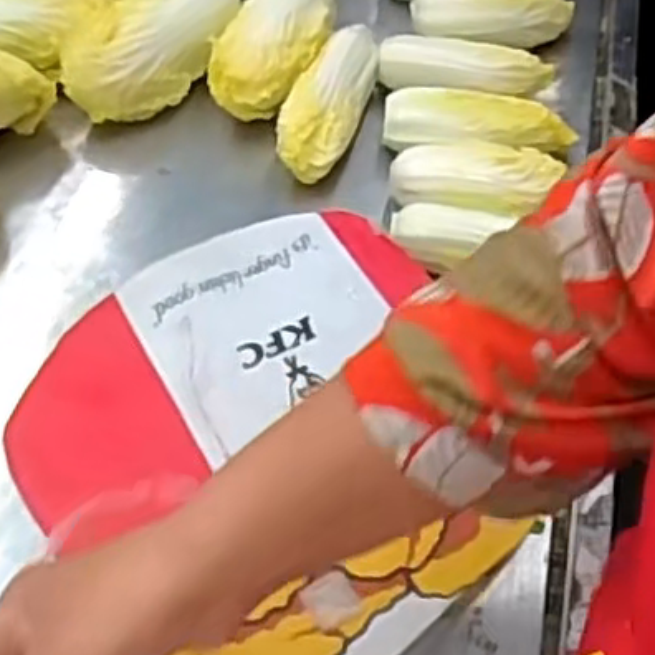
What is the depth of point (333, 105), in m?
0.67
